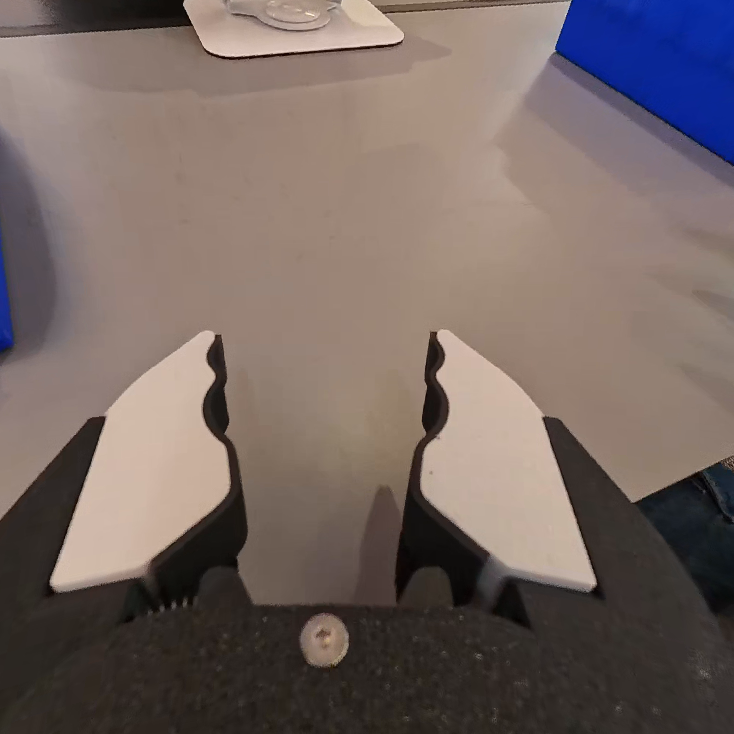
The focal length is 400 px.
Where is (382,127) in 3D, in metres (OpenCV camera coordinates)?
(0.011, -0.210, 0.351)

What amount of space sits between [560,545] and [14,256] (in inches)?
11.90

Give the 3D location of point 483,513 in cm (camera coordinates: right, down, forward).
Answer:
(1.9, 2.5, 7.1)

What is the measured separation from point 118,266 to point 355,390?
0.163 m

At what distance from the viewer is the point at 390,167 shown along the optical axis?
0.319 meters

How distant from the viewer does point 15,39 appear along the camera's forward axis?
0.359 m

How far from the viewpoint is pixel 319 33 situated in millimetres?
435

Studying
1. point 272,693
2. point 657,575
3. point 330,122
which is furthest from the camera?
point 330,122

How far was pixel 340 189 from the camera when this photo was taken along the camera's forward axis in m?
0.297

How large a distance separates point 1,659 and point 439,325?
22.0 cm

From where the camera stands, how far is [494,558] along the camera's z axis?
0.064 metres

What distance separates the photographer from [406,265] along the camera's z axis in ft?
0.859

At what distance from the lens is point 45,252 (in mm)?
226

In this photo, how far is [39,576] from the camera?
5.5 centimetres

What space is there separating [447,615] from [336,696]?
17 millimetres

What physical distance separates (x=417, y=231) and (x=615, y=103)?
312mm

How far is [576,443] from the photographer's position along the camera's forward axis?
87mm

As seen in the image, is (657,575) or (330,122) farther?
(330,122)

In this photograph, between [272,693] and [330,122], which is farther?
[330,122]

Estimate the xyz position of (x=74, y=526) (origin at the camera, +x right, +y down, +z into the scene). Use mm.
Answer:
(-49, 26, 62)

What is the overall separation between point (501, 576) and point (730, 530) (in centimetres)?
37.0

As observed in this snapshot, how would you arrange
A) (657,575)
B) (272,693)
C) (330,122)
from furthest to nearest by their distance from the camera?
(330,122)
(657,575)
(272,693)
